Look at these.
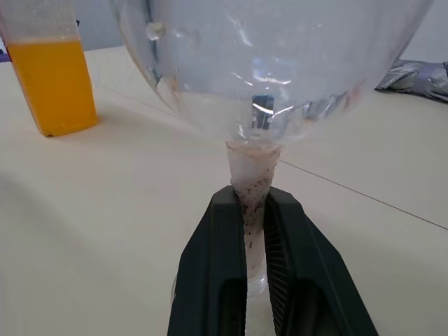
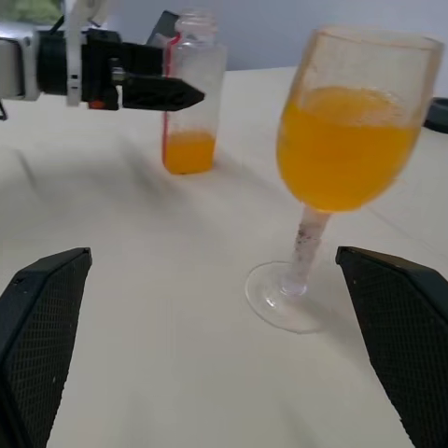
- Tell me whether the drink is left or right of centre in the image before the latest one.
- left
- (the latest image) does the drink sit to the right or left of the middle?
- right
